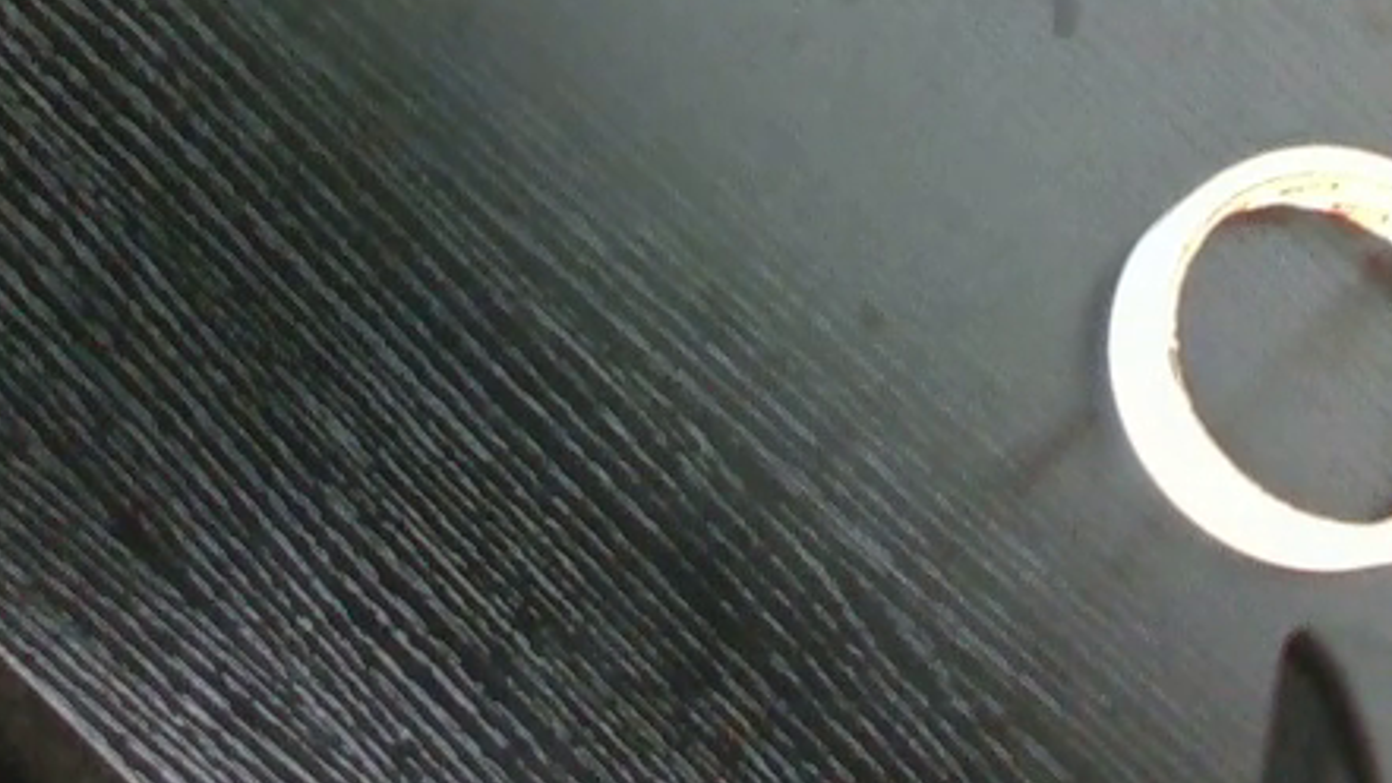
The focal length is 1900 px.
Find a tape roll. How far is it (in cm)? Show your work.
Location: (1330, 361)
Opposite edges: (1327, 146), (1327, 569)
Size in pixels = 569 - 146 = 423 px
Real size ≈ 9.2 cm
Depth = focal length * real size / size in pixels = 1900 * 9.2 / 423 = 41.3 cm
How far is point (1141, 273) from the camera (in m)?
0.415
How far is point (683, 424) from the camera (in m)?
0.401
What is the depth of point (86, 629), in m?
0.374
